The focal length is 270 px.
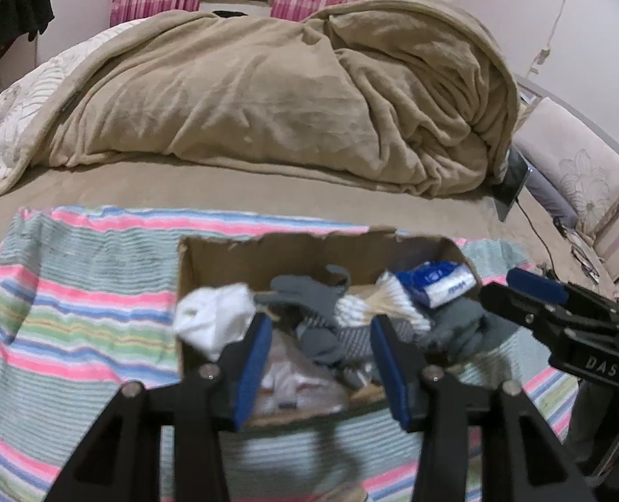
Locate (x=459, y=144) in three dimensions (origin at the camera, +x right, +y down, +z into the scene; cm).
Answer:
(31.4, -22.5, 47.9)

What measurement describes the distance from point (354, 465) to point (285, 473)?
54 mm

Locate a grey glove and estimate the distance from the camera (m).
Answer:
[307, 294], 0.196 m

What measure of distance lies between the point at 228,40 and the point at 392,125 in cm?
37.2

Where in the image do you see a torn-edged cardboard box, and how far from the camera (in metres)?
(214, 256), 0.193 metres

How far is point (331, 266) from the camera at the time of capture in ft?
0.76

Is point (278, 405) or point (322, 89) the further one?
point (322, 89)

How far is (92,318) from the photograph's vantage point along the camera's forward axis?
184 mm

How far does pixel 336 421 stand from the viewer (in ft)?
0.58

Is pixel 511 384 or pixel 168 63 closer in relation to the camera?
pixel 511 384

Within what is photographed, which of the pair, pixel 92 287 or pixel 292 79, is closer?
pixel 92 287

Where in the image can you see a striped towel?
(76, 305)

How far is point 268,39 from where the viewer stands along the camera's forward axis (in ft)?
1.43

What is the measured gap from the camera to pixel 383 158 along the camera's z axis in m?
0.42

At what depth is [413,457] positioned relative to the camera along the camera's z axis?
170mm

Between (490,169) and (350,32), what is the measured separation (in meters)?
0.51

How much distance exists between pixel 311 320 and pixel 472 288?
0.16 m

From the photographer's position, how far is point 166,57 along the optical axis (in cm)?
33.0

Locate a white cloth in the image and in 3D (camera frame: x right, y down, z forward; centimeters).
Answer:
(214, 317), at (-4.9, 3.4, 13.1)

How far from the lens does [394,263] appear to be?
0.845ft

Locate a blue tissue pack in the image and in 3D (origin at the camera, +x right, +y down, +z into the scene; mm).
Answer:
(441,281), at (111, 26, 210)

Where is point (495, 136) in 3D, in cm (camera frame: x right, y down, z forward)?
(43.0, -26.9, 48.1)
